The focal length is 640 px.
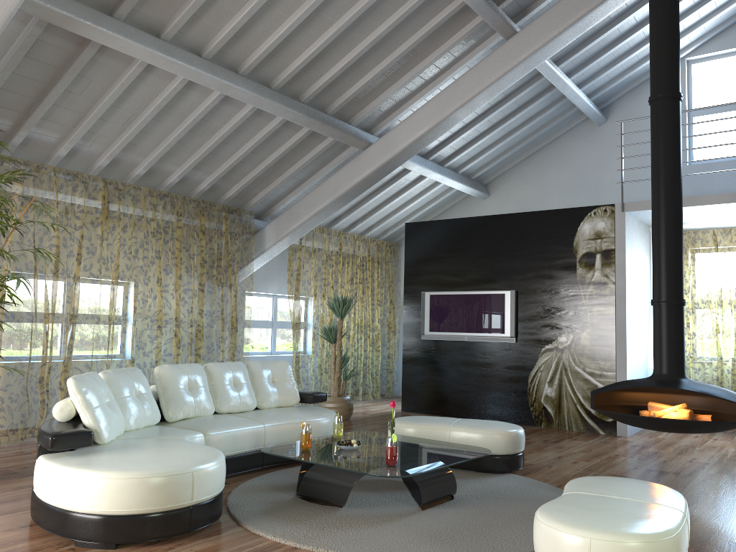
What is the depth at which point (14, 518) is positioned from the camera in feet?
11.7

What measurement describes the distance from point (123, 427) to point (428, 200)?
6.79m

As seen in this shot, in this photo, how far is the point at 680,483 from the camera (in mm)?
4831

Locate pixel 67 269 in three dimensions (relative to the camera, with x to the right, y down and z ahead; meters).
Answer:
(-4.72, -0.11, 10.01)

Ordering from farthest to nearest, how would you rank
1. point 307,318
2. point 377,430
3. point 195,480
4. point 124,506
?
point 307,318
point 377,430
point 195,480
point 124,506

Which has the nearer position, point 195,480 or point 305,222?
point 195,480

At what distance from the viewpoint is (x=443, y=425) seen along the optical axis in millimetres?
5126

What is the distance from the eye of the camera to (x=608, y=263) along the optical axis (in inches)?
286

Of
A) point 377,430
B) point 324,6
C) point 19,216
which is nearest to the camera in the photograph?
point 324,6

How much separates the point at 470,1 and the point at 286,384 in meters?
3.85

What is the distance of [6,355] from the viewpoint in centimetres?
989

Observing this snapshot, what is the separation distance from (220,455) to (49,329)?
313 inches

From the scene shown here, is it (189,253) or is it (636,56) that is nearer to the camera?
(636,56)

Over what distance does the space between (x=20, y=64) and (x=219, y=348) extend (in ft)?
26.8

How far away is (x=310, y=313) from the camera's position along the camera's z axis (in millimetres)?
14843

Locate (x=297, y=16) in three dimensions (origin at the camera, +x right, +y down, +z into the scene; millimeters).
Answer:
(-605, -2236, 5501)

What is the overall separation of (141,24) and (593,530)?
479 cm

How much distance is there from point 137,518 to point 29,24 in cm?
369

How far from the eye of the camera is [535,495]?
14.1ft

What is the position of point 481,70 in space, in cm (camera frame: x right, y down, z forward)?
(117, -214, 662)

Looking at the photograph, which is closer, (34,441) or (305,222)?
(34,441)

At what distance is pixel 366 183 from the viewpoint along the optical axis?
755 centimetres

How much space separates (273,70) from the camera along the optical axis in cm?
609
